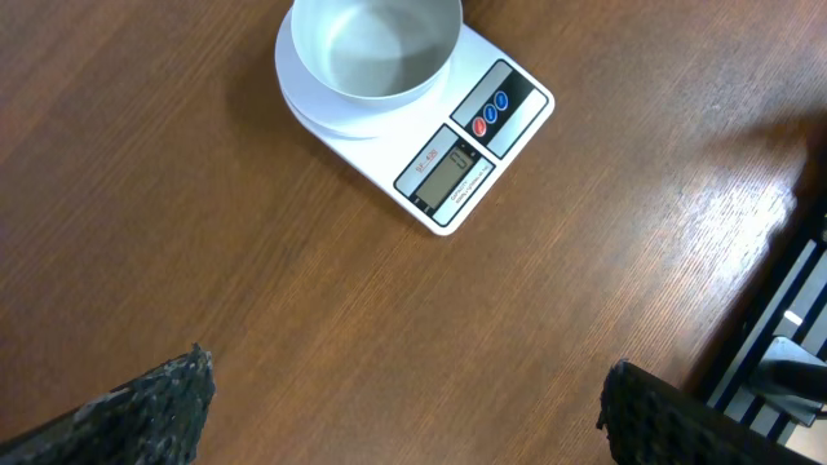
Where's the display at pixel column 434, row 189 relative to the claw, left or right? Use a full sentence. To center on the display at pixel column 434, row 189, the arm must translate right.
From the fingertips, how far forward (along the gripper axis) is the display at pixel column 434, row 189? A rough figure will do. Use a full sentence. The along-axis distance from the fingertips to the display at pixel column 434, row 189 works out to 10 inches.
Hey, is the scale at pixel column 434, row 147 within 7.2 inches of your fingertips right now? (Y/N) N
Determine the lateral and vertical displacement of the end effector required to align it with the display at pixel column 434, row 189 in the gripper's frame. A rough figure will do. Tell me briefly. Shift 1 inch right and 2 inches down.
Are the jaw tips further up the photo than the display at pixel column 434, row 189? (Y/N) N.
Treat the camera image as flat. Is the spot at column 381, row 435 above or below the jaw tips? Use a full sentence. In the camera image, the spot at column 381, row 435 is below the jaw tips.
